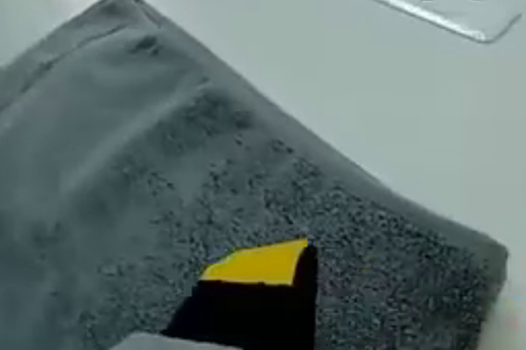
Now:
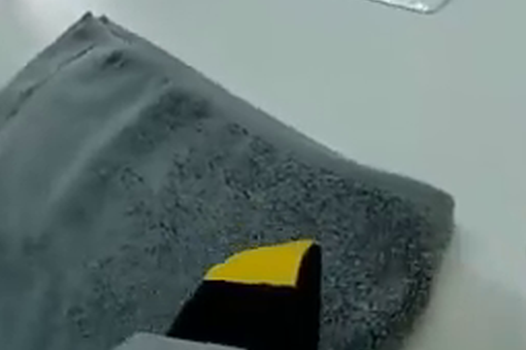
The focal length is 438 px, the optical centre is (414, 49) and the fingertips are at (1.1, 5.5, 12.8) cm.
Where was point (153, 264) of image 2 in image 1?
[180, 280]
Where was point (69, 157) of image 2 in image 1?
[89, 145]
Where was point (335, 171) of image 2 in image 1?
[387, 208]
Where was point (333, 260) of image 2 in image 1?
[378, 300]
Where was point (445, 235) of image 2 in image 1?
[496, 286]
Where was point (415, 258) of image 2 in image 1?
[469, 310]
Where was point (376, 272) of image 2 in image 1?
[423, 318]
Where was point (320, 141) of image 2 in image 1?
[373, 173]
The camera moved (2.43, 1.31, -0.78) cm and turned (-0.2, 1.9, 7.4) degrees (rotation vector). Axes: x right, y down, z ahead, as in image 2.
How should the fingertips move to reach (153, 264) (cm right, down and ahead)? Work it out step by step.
In image 1: (180, 280)
Lens distortion: too large to triangulate
Depth by eye ≈ 14.4 cm
Right of the camera ≈ -11.1 cm
Down from the camera ≈ 9.1 cm
From the fingertips = (right, down, depth) − fingertips = (-11.1, 9.1, 14.4) − (1.1, 5.5, 12.8) = (-12.2, 3.6, 1.6) cm
Would closing now pinch that exact spot? no
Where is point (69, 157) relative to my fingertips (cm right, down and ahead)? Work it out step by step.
In image 1: (89, 145)
Lens distortion: too large to triangulate
Depth by eye ≈ 19.1 cm
Right of the camera ≈ -20.3 cm
Down from the camera ≈ 6.4 cm
From the fingertips = (right, down, depth) − fingertips = (-20.3, 6.4, 19.1) − (1.1, 5.5, 12.8) = (-21.4, 0.9, 6.3) cm
Would closing now pinch that exact spot? no
